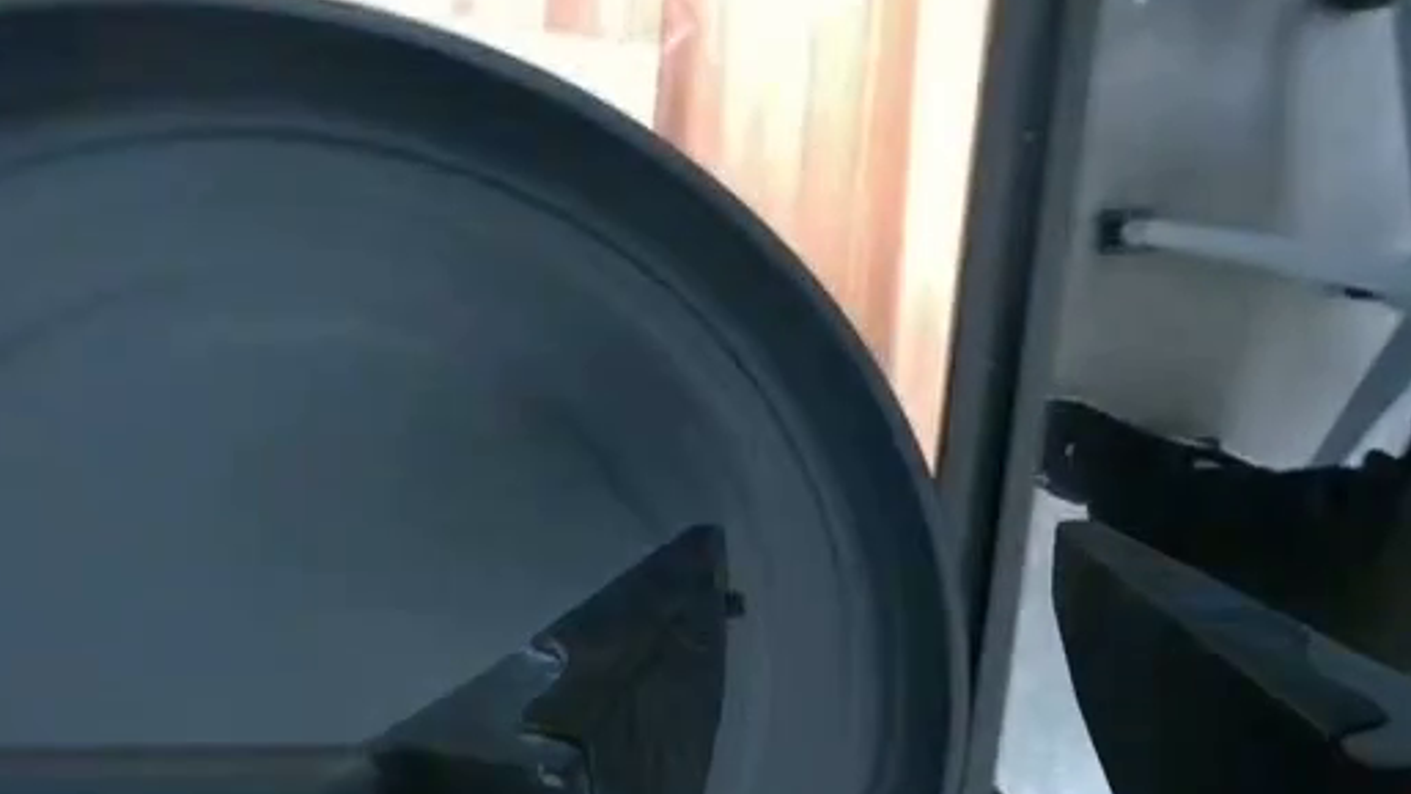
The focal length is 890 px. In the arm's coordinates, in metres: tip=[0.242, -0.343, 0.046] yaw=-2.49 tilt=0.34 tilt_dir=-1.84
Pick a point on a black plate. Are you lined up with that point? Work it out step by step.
Black plate: at (377, 344)
Where the gripper would land: (811, 494)
Offset right in the picture ≈ -0.065 m
Offset up in the picture ≈ 0.026 m
Picture right, in the arm's axes = (cos(yaw), sin(yaw)) = (cos(-2.49), sin(-2.49)) = (-0.795, -0.606)
Picture up, in the arm's axes = (-sin(yaw), cos(yaw)) = (0.606, -0.795)
Move = offset right * picture right + offset up * picture up = -0.065 * (-0.795, -0.606) + 0.026 * (0.606, -0.795) = (0.067, 0.019) m
New position = tip + move = (0.242, -0.343) + (0.067, 0.019) = (0.309, -0.324) m
Length of the move = sqrt(0.067^2 + 0.019^2) = 0.070 m
Lined up (within 0.02 m)? 0.070 >= 0.02, so no
